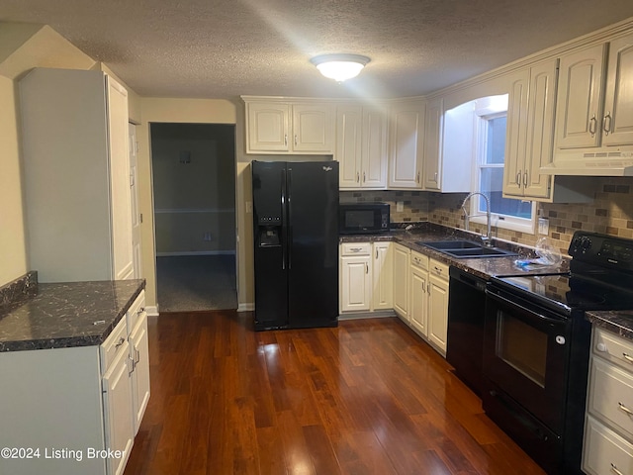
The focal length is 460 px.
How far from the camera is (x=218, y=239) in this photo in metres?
8.47

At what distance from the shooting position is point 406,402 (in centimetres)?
309

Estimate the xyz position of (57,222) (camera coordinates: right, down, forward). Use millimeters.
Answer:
(-1423, -84, 2537)

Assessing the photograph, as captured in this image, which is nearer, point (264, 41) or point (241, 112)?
point (264, 41)

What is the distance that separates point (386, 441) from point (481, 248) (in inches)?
77.9

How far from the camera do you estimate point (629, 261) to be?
7.81 feet

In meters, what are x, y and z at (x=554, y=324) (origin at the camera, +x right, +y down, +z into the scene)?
(1.16, 0.42, 2.25)

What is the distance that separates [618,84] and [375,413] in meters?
2.32

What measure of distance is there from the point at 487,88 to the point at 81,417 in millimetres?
3405

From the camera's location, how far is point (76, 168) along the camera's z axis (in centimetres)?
251

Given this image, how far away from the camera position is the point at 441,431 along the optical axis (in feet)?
9.00

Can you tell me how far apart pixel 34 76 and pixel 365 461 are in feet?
8.81

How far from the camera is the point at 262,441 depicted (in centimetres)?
264

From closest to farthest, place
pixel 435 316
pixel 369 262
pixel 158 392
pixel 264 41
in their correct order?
pixel 264 41
pixel 158 392
pixel 435 316
pixel 369 262

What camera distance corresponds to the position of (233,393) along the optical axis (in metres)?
3.21

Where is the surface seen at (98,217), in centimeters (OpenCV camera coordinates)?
(-121, -11, 255)

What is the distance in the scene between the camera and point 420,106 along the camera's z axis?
4.66 metres

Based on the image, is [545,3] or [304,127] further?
[304,127]

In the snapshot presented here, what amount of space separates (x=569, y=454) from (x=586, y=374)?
0.41 meters

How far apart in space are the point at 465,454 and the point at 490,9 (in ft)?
7.46

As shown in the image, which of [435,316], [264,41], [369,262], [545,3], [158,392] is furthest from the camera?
[369,262]

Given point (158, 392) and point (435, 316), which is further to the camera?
point (435, 316)

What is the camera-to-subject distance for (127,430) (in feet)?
7.40
